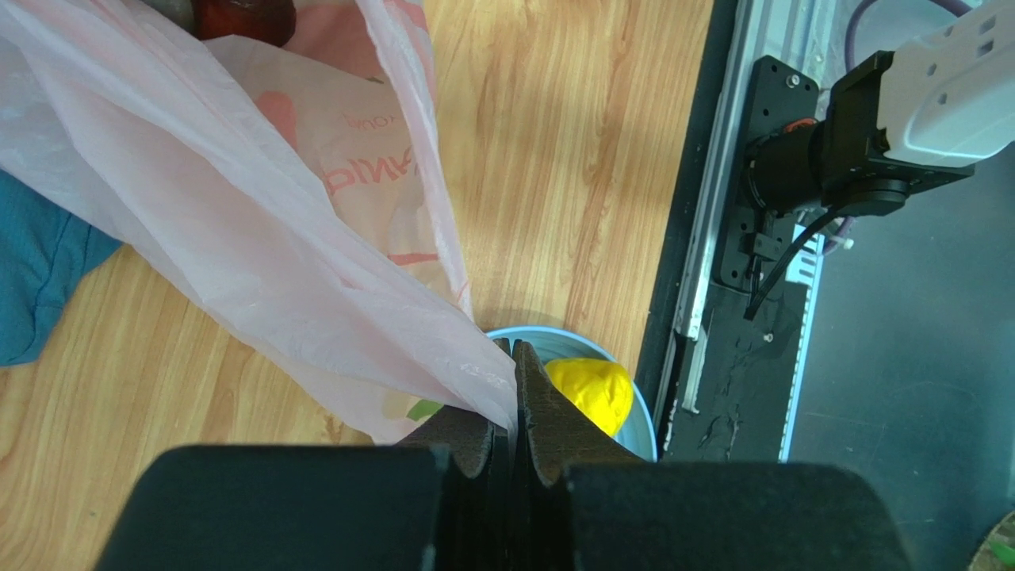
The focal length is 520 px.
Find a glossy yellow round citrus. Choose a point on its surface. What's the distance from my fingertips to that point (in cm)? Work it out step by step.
Where the fingertips would meet: pixel (512, 356), depth ≈ 14.9 cm
Glossy yellow round citrus: pixel (590, 379), depth ≈ 31.2 cm
Ahead = object depth - fingertip depth = 31.2 - 14.9 = 16.3 cm
Right of the fingertips ≈ 4.7 cm
Down from the fingertips ≈ 3.5 cm
Distance = √(ahead² + right² + down²) = √(16.3² + 4.7² + 3.5²) = 17.3 cm
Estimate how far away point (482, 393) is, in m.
0.10
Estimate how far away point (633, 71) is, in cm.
39.2
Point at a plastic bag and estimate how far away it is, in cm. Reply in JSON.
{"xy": [358, 322], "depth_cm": 11.6}
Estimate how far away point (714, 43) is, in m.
0.42
